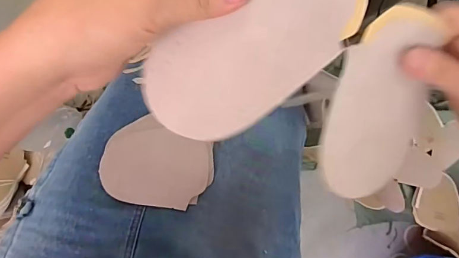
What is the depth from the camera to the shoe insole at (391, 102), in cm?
24.4
